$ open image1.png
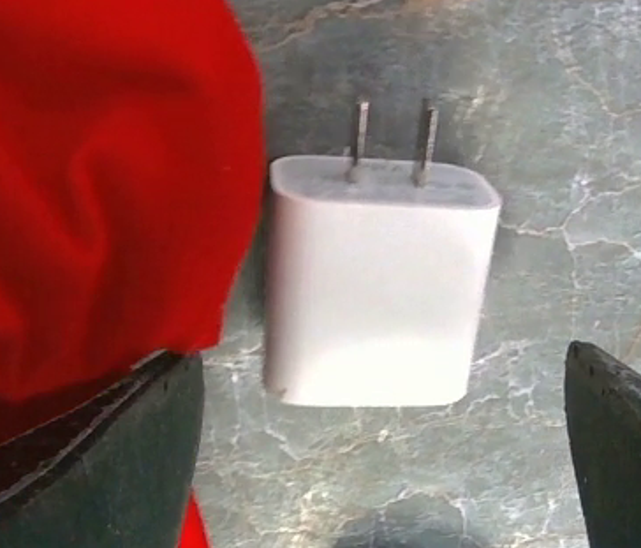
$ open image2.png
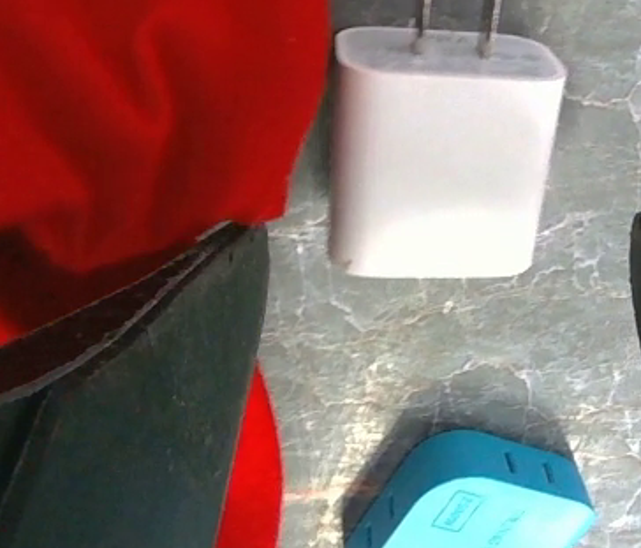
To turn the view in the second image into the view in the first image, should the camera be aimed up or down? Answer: Up
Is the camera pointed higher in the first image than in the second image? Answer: Yes
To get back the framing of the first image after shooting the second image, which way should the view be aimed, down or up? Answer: Up
